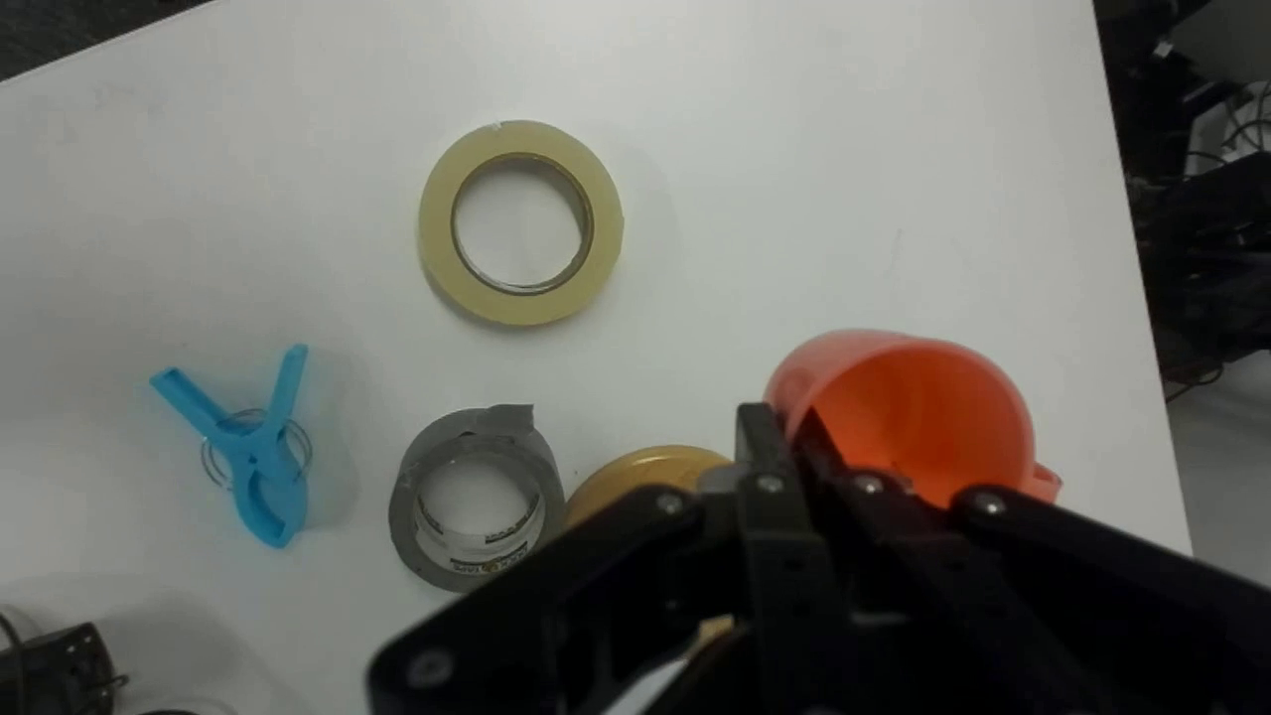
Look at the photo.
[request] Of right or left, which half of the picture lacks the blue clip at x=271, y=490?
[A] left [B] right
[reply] [B]
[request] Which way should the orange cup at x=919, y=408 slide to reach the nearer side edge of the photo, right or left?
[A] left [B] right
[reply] [B]
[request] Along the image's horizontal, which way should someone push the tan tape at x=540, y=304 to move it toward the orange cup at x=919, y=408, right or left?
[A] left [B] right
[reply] [B]
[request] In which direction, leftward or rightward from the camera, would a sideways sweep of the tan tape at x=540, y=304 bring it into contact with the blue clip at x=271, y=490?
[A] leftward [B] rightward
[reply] [A]
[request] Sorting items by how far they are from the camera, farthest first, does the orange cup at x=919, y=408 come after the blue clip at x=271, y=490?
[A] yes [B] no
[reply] [A]
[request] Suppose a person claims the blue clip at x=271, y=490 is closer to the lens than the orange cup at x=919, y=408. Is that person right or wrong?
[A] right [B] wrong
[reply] [B]
